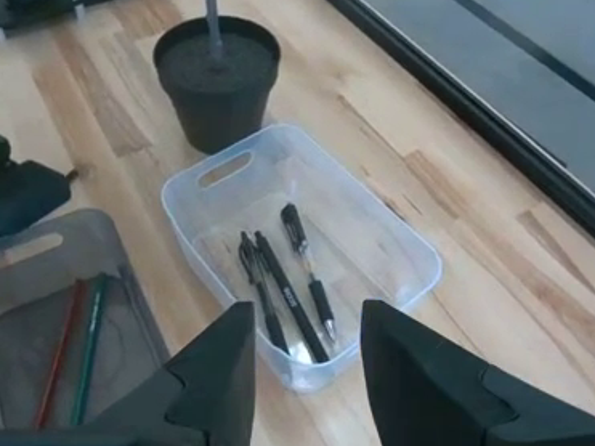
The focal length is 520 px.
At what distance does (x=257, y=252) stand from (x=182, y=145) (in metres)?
0.162

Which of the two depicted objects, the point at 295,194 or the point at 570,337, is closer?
the point at 570,337

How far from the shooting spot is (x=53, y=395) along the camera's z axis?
0.381 m

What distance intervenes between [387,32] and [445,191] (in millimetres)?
250

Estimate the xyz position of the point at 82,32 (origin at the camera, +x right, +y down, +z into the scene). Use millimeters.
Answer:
(-278, -245, 651)

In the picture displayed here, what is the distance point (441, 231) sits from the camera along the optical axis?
502mm

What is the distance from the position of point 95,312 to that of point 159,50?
0.835 feet

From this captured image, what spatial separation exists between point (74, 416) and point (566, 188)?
1.598 ft

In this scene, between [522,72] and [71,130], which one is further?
[522,72]

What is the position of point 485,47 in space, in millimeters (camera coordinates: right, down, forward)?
(752, -708, 2159)

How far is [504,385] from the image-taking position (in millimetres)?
70

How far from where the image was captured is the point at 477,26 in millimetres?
2238

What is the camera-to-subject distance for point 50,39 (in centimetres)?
64.1

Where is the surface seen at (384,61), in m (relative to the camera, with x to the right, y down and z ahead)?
(0.105, -0.198, 0.649)

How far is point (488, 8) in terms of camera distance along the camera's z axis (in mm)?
2321

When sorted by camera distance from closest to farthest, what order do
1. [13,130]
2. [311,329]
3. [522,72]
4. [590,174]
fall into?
[311,329], [13,130], [590,174], [522,72]

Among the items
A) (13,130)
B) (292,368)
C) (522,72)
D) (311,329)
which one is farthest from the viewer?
(522,72)

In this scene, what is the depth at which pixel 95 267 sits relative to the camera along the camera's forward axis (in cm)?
43.3

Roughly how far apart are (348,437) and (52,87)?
0.499 meters

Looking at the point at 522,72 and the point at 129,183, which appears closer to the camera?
the point at 129,183

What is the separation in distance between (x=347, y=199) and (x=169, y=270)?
0.174 metres

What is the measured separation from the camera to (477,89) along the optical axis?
1.996 metres

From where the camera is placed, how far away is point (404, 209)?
516 mm
